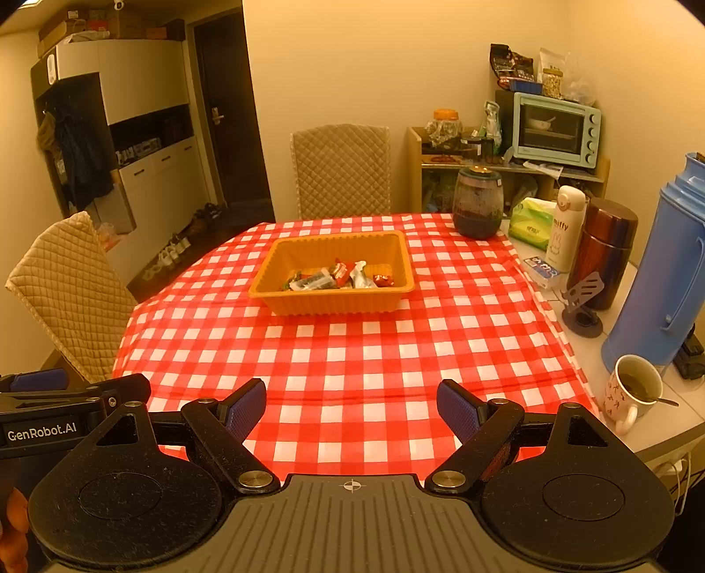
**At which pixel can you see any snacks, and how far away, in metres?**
(337, 276), 0.61m

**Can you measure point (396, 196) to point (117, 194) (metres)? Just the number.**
1.97

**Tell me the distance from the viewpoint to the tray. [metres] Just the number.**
0.54

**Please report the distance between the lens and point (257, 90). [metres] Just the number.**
1.33

